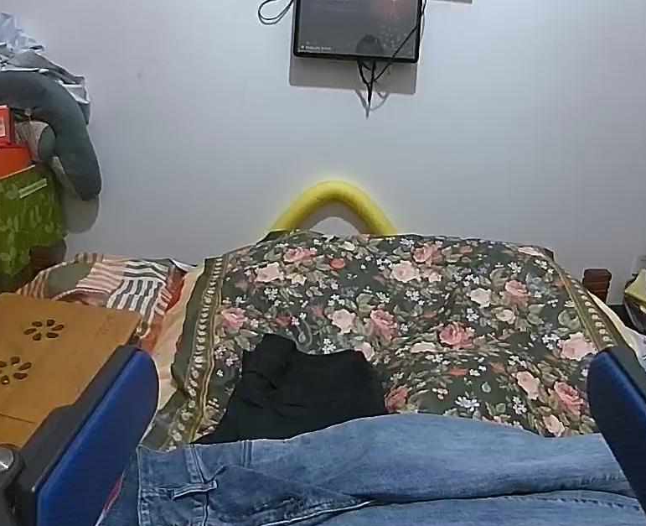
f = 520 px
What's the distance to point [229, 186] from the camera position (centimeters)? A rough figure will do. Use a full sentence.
Point [229, 186] appears at a camera distance of 171 centimeters.
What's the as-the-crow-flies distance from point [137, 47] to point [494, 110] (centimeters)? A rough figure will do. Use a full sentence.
A string stretched from point [137, 47] to point [494, 110] would measure 122 centimeters.
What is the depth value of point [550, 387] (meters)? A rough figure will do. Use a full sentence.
From where the picture was taken, point [550, 387] is about 0.65 meters away.
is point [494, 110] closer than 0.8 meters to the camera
no
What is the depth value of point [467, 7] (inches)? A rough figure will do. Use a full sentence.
In this image, the depth of point [467, 7] is roughly 58 inches.
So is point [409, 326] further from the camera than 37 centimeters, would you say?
yes
